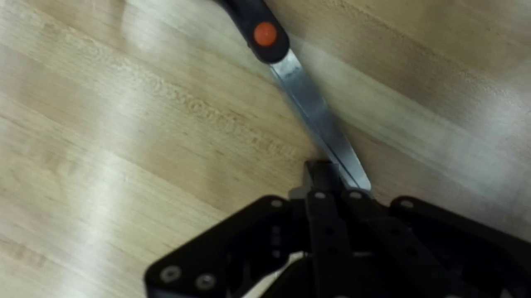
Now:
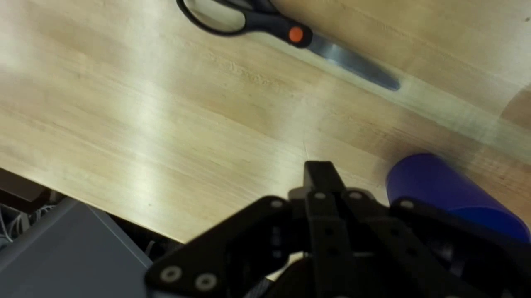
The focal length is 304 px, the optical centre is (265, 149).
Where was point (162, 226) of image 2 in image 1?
out of view
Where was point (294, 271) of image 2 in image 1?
on the gripper
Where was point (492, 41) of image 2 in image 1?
out of view
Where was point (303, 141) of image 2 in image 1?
hidden
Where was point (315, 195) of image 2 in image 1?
on the gripper
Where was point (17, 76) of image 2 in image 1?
out of view
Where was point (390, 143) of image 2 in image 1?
hidden
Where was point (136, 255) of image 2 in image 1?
out of view
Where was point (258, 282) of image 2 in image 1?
on the gripper
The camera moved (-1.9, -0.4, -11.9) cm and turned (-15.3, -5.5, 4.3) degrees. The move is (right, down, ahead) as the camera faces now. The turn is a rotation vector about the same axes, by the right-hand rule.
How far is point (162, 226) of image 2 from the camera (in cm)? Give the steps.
In image 1: out of view, so can't triangulate
Depth ~ 37.4 cm
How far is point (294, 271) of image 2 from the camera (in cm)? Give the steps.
In image 1: it moves with the camera, so can't triangulate
Depth ~ 8.8 cm
